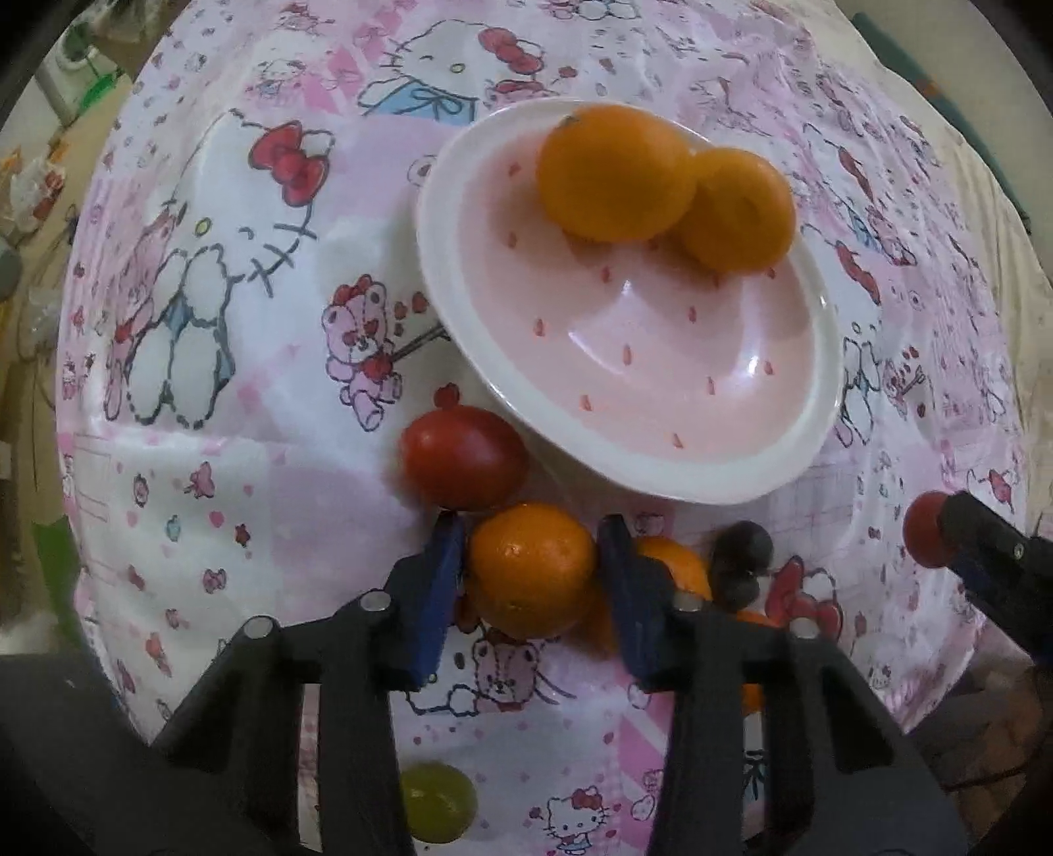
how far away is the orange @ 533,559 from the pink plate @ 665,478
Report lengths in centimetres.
4.8 cm.
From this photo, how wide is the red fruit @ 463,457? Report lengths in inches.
1.5 in.
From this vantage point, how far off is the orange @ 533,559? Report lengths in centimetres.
10.2 cm.
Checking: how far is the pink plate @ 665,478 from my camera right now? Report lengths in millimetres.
119 mm.
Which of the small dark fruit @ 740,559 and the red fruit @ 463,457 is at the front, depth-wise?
The red fruit.
